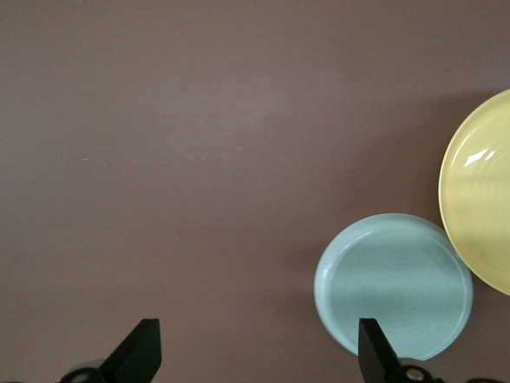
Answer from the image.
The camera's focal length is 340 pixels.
- Where along the depth axis is the yellow plate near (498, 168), counting from the camera? No need to be exact. Tell me briefly.
- Roughly 36 cm from the viewpoint.
- can u tell if the yellow plate is left or right of gripper
Tell me briefly.
- From what I can see, right.
